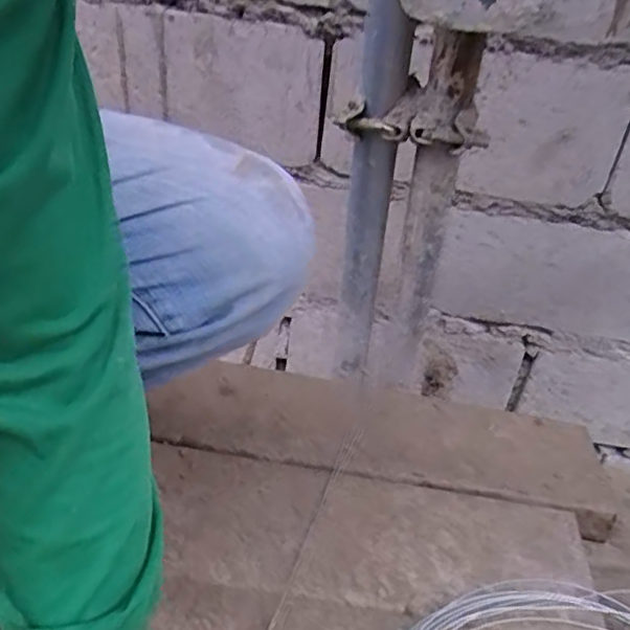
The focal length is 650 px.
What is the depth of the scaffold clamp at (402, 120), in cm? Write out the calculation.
Endpoints: (334, 119), (488, 145)
True size ≈ 15.1 cm
Size in pixels = √((488 - 334)² + (145 - 119)²) = 156 px
Distance = focal length × true size / size in pixels = 650 × 15.1 / 156 = 62.9 cm
